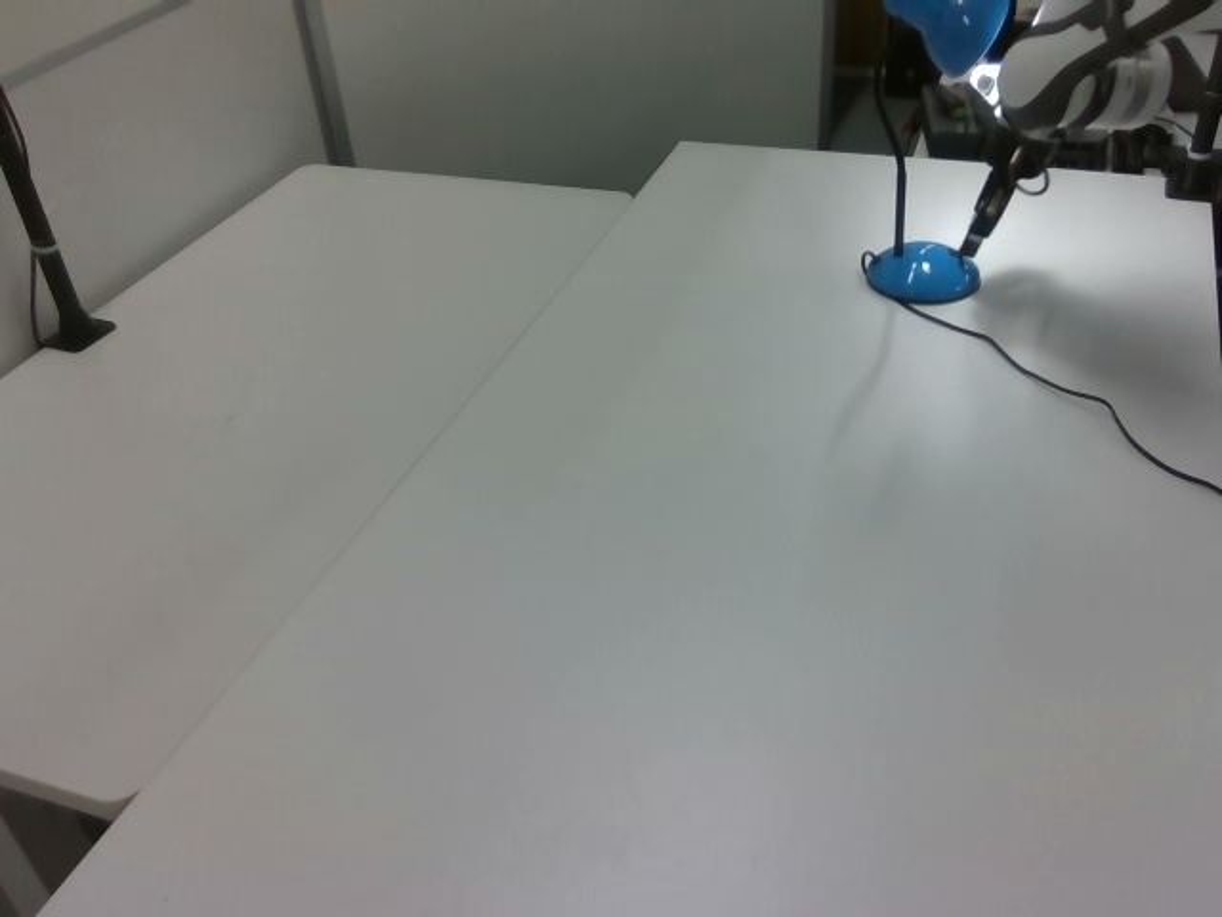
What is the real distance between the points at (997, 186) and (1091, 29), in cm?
28.0
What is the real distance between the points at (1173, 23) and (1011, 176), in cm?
32.2
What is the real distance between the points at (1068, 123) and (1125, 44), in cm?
12.1
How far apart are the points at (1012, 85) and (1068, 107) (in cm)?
5.8
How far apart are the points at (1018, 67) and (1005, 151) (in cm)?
18.4
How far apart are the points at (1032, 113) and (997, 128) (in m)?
0.18
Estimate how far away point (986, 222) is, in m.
1.36
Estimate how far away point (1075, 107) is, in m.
1.15
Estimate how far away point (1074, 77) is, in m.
1.11
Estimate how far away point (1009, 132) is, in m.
1.33
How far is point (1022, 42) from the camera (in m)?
1.15
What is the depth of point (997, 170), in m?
1.34
